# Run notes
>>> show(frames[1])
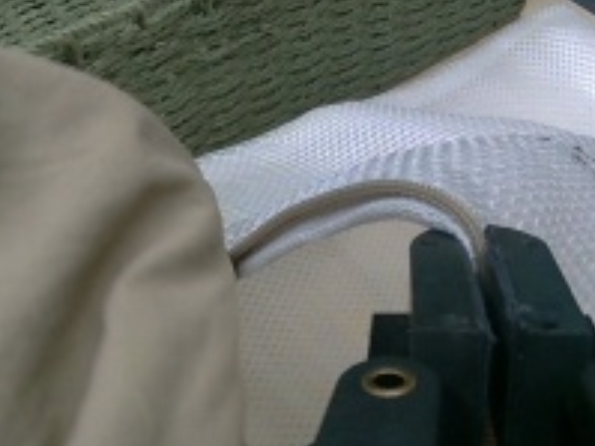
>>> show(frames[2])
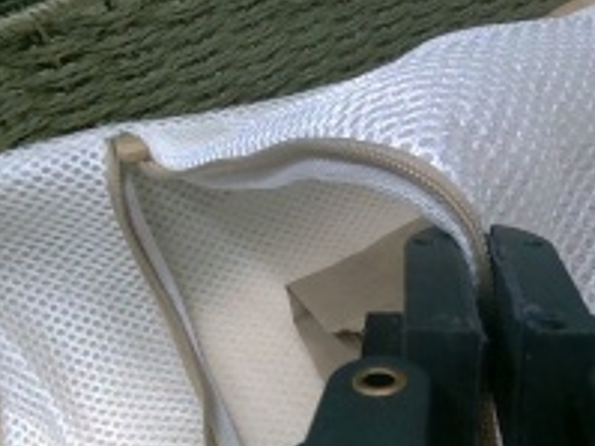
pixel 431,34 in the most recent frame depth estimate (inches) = 14.0
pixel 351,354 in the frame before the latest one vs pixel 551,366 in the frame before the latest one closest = pixel 551,366 in the frame before the latest one
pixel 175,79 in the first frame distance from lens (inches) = 11.6
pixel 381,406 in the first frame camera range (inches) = 2.7
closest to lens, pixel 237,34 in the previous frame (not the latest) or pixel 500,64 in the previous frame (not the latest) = pixel 237,34 in the previous frame (not the latest)
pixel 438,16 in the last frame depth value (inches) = 13.8
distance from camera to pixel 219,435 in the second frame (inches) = 9.1
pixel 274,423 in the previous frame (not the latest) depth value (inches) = 10.7
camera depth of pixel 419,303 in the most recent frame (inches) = 3.3
